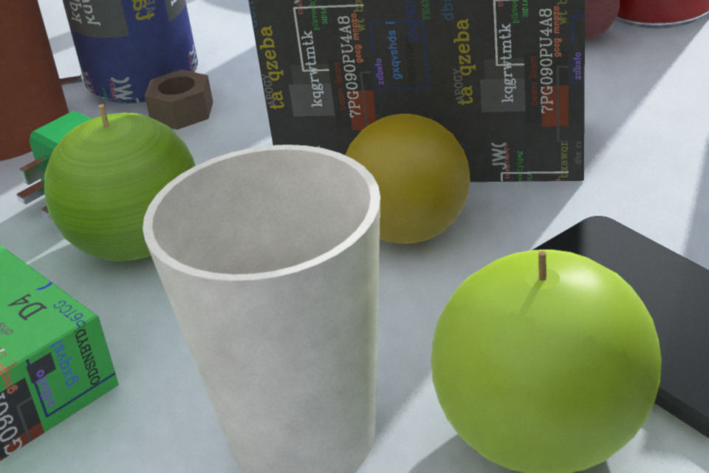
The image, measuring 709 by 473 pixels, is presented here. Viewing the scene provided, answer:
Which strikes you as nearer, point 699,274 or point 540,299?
point 540,299

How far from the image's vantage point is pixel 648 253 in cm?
49.4

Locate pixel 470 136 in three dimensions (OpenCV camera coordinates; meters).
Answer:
(0.054, -0.046, 0.551)

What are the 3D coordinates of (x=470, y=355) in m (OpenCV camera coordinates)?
(0.037, 0.038, 0.380)

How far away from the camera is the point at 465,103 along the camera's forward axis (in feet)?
1.774

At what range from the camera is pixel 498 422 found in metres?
0.377

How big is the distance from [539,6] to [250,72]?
224 mm

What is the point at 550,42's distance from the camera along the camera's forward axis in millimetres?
517

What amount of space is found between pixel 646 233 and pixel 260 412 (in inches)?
8.32

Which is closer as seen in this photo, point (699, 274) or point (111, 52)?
point (699, 274)

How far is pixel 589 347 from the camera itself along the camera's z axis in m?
0.370

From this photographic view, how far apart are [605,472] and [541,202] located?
168 millimetres

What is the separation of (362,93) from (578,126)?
9.9 cm

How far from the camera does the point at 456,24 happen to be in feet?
1.701

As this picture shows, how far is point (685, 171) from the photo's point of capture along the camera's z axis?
1.819 feet

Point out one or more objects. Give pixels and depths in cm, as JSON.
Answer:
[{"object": "cup", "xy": [282, 324], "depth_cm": 36.3}, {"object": "nut", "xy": [179, 98], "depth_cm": 63.0}]

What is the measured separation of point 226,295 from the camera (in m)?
0.355
